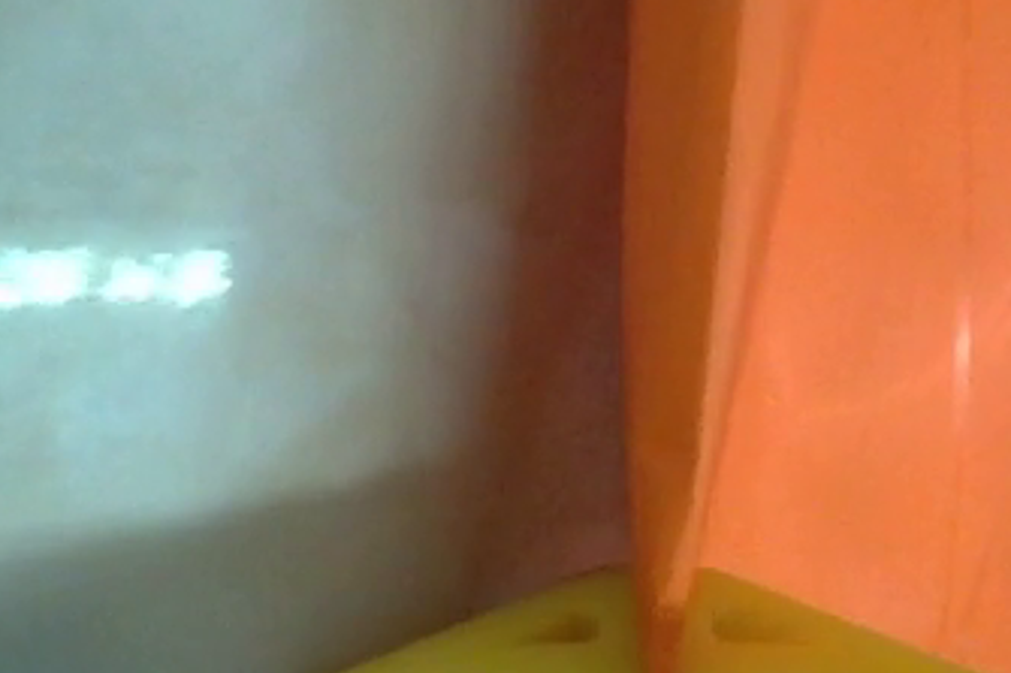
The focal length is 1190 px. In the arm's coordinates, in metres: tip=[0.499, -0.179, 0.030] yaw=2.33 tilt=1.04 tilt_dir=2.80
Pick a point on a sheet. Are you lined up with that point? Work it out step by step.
Sheet: at (970, 152)
Where the gripper would land, going straight down: (581, 603)
Error right in the image ≈ 0.054 m
Error up in the image ≈ 0.036 m
Image right, in the arm's axes = (cos(yaw), sin(yaw)) = (cos(2.33), sin(2.33)) = (-0.688, 0.725)
Image up, in the arm's axes = (-sin(yaw), cos(yaw)) = (-0.725, -0.688)
Move = error right × image right + error up × image up = 0.054 × (-0.688, 0.725) + 0.036 × (-0.725, -0.688) = (-0.063, 0.014) m
Goal = tip + move = (0.499, -0.179) + (-0.063, 0.014) = (0.436, -0.165) m
Distance to move = √((-0.063)² + 0.014²) = 0.065 m
Lined up (within 0.02 m)? 0.065 ≥ 0.02, so no
